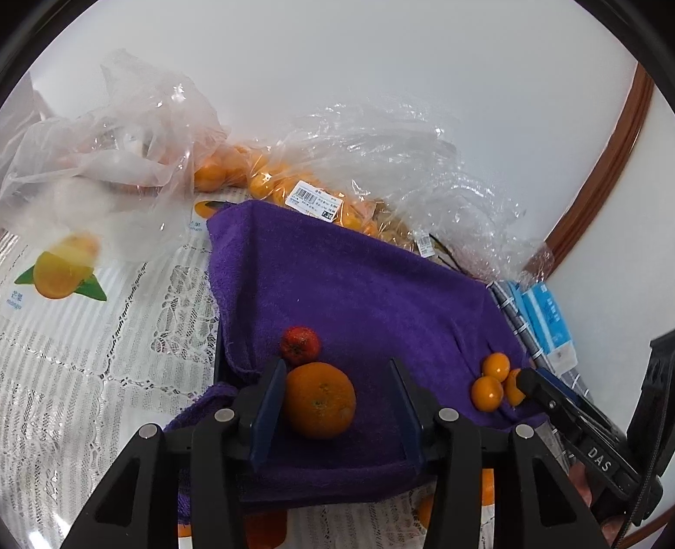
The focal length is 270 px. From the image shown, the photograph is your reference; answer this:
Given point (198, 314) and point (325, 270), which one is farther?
point (325, 270)

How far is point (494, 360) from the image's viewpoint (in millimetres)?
232

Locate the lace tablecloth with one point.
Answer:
(106, 342)

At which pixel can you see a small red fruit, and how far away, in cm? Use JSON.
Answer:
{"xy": [300, 343], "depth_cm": 14.9}

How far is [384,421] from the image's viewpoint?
0.504ft

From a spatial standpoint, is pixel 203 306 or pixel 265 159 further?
pixel 265 159

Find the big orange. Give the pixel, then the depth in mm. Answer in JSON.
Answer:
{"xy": [320, 401], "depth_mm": 114}

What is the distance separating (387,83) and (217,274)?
34.5 centimetres

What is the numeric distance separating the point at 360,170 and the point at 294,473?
33.8 centimetres

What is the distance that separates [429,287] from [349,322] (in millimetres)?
139

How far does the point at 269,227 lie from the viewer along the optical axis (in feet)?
0.698

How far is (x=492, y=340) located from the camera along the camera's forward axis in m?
0.290

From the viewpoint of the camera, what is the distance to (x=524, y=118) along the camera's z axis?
34.4cm

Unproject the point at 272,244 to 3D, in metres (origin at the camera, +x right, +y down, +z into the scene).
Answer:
(-0.053, -0.025, 0.213)

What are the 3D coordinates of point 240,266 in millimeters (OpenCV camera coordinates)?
(-59, -6, 156)

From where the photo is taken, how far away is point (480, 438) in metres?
0.059

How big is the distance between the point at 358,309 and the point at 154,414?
174 mm

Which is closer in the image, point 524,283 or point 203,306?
point 203,306

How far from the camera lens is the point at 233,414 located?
0.071 meters

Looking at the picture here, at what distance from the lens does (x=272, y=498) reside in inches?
2.87

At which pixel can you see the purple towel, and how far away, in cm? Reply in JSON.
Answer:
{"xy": [362, 294], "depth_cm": 24.2}
